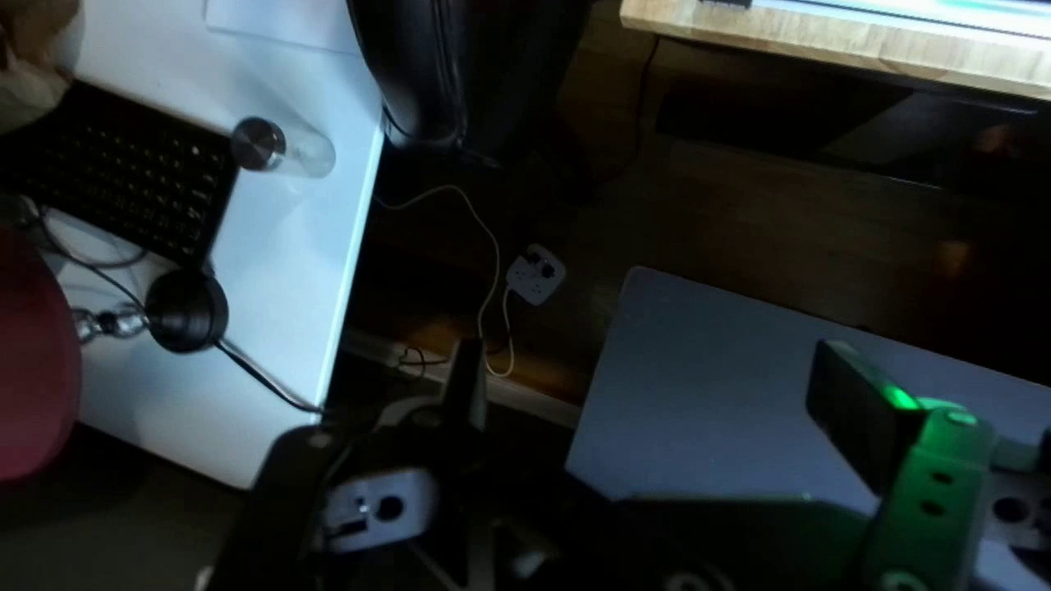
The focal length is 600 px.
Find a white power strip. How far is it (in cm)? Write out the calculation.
Location: (537, 275)
Endpoints: (517, 294), (553, 254)
Apparent span = √((553 − 517)² + (294 − 254)²) = 54 px
Actual span ≈ 11.2 cm
Distance = focal length × actual span / apparent span = 600 × 11.2 / 54 = 124.4 cm
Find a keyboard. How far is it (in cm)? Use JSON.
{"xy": [123, 172], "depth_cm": 56.8}
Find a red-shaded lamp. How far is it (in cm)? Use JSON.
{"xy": [34, 354], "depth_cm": 39.2}
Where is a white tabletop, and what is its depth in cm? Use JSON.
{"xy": [288, 272], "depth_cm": 56.3}
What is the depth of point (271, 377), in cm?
57.9
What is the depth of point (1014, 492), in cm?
11.1
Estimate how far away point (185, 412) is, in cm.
61.1
